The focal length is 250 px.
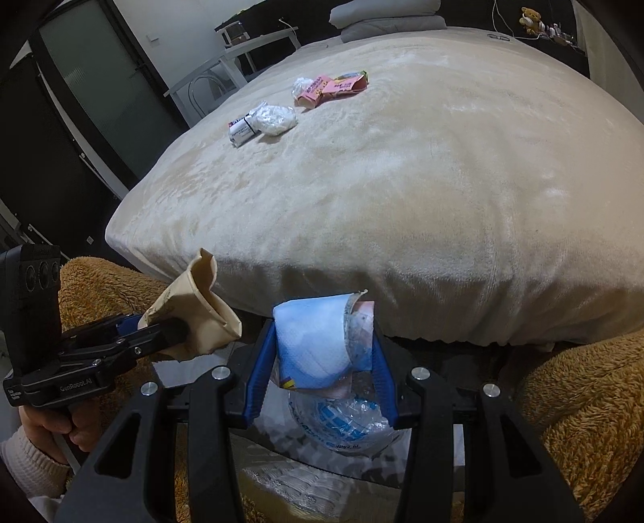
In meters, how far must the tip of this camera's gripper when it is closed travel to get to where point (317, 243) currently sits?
0.098

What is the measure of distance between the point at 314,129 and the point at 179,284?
260 mm

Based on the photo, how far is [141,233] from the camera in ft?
1.173

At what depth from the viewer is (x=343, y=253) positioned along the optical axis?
199mm

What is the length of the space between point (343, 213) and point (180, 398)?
17.9 cm

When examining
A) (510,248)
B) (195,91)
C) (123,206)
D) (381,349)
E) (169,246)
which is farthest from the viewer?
(195,91)

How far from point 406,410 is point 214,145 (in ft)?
1.677

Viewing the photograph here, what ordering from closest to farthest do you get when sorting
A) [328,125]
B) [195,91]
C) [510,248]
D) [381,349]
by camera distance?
1. [381,349]
2. [510,248]
3. [328,125]
4. [195,91]

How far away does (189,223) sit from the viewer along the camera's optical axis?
29.8 cm

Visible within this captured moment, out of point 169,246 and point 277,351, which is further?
point 169,246

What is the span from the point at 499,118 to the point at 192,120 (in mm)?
1732

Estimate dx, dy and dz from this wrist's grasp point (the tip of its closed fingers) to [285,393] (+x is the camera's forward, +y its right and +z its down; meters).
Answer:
(0.476, -0.092, 0.305)

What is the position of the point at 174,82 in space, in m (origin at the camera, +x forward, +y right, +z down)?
(1.186, -1.056, -1.346)

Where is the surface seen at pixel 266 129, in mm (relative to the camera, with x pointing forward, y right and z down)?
(308, -74, -196)

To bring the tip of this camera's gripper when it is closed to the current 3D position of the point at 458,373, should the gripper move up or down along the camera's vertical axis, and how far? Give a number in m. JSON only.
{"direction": "down", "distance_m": 0.210}

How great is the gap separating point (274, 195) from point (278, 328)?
183mm

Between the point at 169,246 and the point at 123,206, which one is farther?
the point at 123,206

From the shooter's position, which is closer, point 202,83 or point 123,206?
point 123,206

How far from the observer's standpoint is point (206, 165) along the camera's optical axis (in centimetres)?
37.6

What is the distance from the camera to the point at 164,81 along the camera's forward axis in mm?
1109

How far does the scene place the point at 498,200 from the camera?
152 millimetres

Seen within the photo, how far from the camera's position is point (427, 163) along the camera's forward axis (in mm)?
196

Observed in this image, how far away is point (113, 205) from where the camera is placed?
0.921m

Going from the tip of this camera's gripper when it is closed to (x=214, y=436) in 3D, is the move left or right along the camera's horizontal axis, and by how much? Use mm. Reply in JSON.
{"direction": "left", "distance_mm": 28}

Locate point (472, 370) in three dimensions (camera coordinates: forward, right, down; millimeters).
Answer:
(456, 355, 240)

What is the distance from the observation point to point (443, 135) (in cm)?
20.8

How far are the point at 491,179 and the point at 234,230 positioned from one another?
10.19 inches
